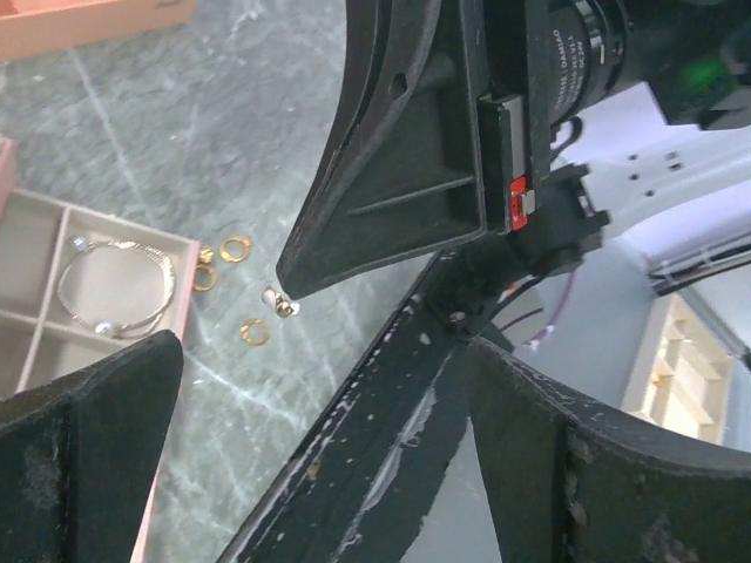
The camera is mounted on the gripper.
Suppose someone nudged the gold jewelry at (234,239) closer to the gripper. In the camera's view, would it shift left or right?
right

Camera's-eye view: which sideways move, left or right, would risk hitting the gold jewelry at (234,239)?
left

